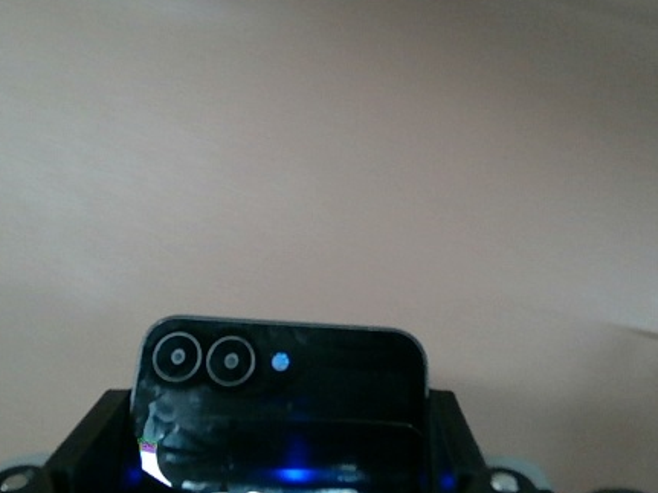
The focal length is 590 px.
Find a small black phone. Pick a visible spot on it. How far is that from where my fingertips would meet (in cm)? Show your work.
Where the fingertips would meet: pixel (284, 414), depth ≈ 16.4 cm
Small black phone: pixel (280, 432), depth ≈ 13.4 cm
Ahead = object depth − fingertip depth = 13.4 − 16.4 = -3.0 cm
Right of the fingertips ≈ 0.1 cm
Down from the fingertips ≈ -0.7 cm
Straight-line distance = √(ahead² + right² + down²) = √((-3.0)² + 0.1² + (-0.7)²) = 3.1 cm
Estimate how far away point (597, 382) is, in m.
0.341
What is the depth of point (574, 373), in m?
0.341
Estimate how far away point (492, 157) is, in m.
0.355
